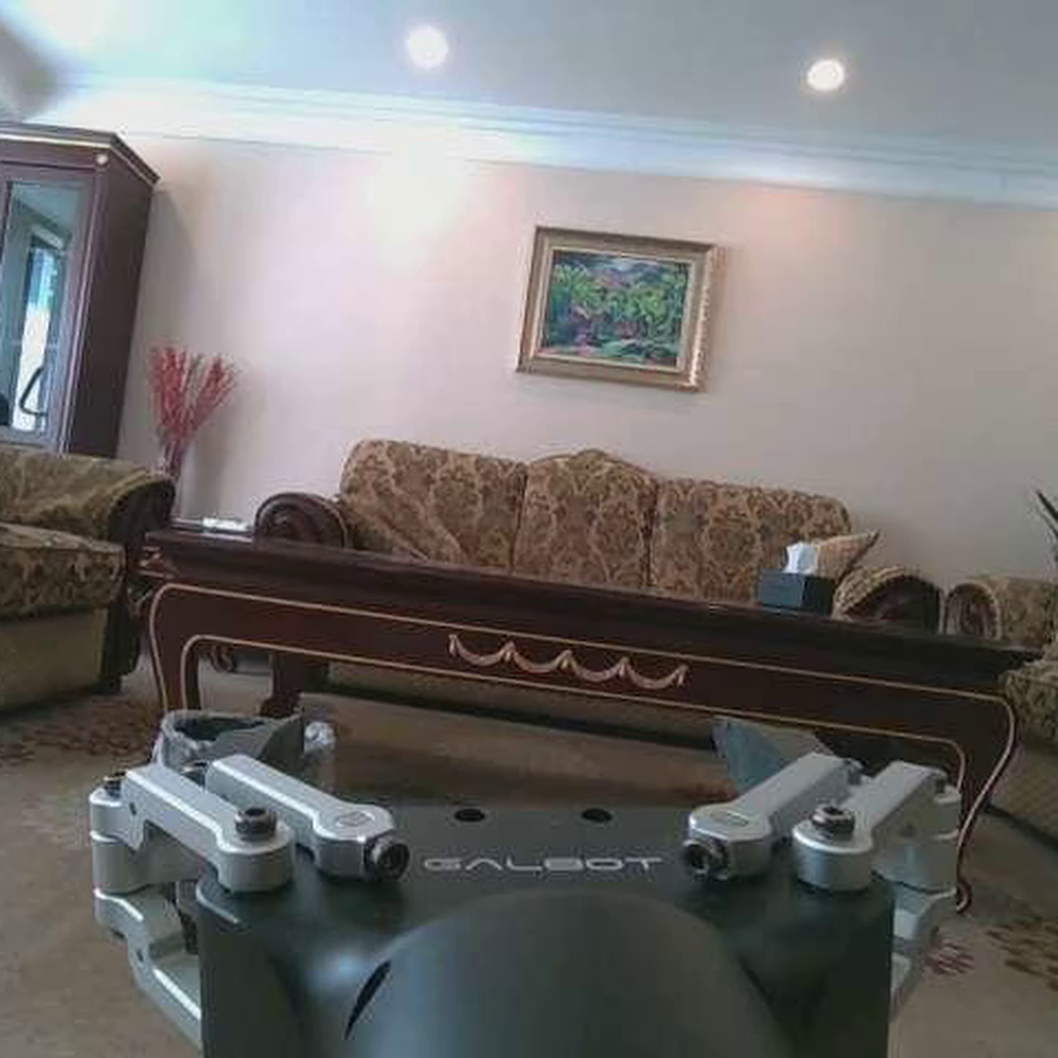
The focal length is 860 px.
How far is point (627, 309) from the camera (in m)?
3.680
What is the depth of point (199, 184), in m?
3.882
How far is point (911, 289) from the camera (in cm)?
358.3
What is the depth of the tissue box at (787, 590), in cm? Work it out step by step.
Actual size ≈ 15.8 cm
Edge pixels: (756, 586), (831, 596)
Size in the image = √((831 − 756)² + (596 − 586)²) = 76 px
Depth = focal length × actual size / size in the image = 860 × 15.8 / 76 = 178.8 cm
